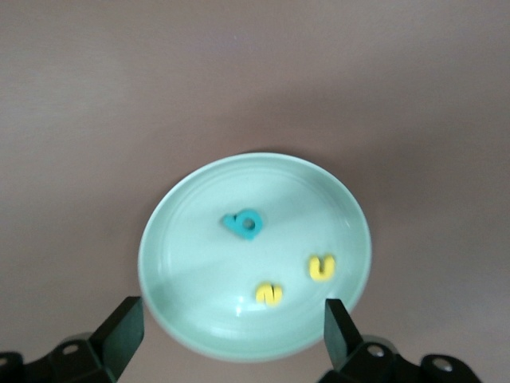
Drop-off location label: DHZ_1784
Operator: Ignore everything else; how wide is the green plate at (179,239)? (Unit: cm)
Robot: 19.7 centimetres
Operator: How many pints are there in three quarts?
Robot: There are six pints in three quarts.
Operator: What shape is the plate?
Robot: Round
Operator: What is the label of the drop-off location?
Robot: DHZ_1784
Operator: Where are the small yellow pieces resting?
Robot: The small yellow pieces are on the plate.
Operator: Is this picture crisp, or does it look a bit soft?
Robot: A bit soft
